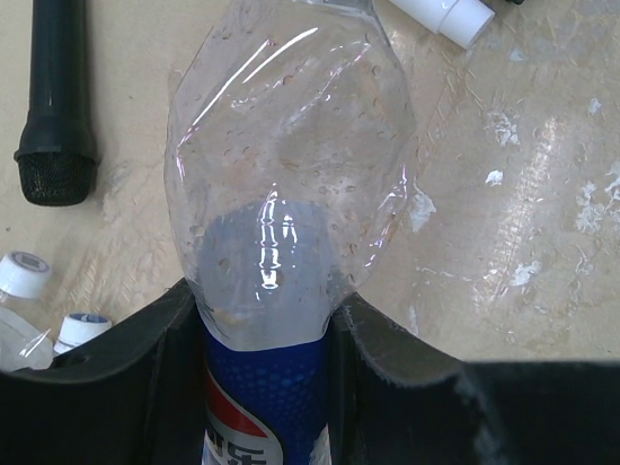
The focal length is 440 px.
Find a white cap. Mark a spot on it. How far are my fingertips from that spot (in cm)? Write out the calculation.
Where the fingertips would meet: at (268, 270), depth ≈ 14.8 cm
White cap: at (23, 273), depth ≈ 26.8 cm
Ahead = object depth − fingertip depth = 26.8 − 14.8 = 12.0 cm
Right of the fingertips ≈ -15.8 cm
Down from the fingertips ≈ 2.2 cm
Total distance = √(ahead² + right² + down²) = √(12.0² + (-15.8)² + 2.2²) = 20.0 cm
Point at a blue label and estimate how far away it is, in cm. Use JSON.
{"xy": [266, 394], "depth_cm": 9.7}
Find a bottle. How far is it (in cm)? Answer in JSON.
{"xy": [291, 125], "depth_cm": 8.4}
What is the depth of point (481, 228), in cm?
26.3
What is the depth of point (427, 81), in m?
0.278
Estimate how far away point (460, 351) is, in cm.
25.8
